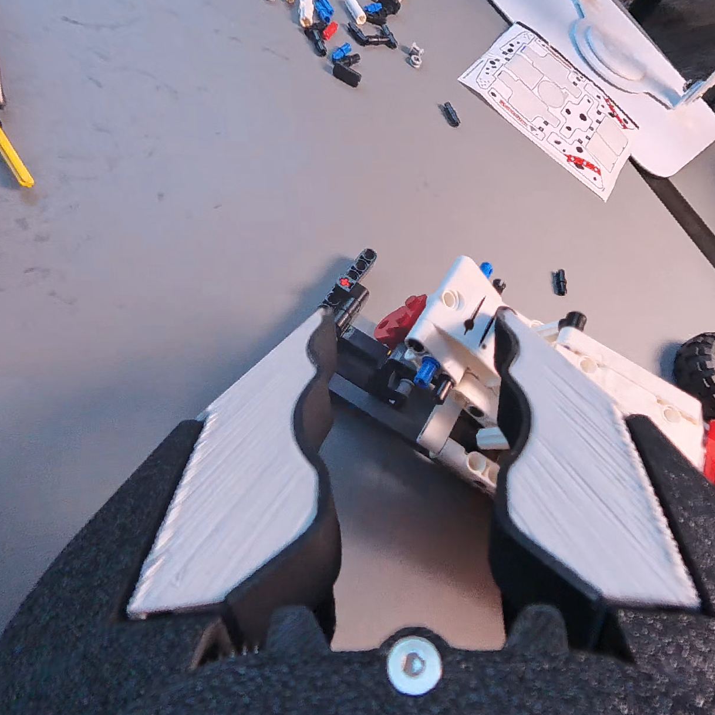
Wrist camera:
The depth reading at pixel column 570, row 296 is 27 centimeters.
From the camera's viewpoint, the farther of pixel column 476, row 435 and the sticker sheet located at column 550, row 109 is the sticker sheet located at column 550, row 109.
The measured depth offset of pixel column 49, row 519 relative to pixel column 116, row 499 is 9 centimeters.
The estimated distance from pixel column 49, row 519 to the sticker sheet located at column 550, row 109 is 38 centimeters.
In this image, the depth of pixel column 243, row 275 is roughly 22 centimeters.
